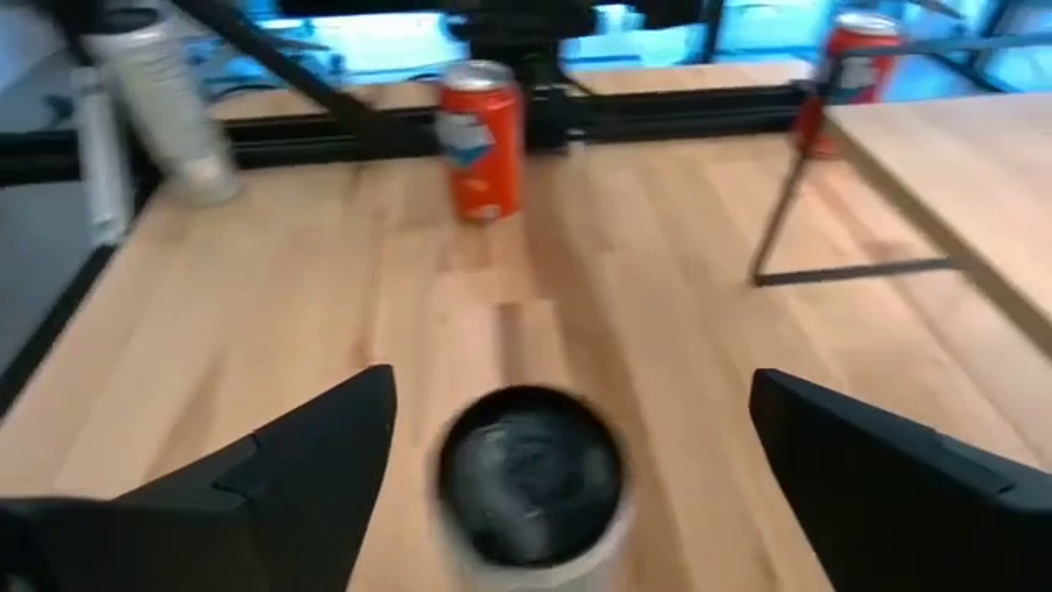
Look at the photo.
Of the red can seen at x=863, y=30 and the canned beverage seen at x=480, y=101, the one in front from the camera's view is the canned beverage.
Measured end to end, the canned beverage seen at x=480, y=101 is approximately 12.8 centimetres.
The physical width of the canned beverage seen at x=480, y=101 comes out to 6.6 centimetres.
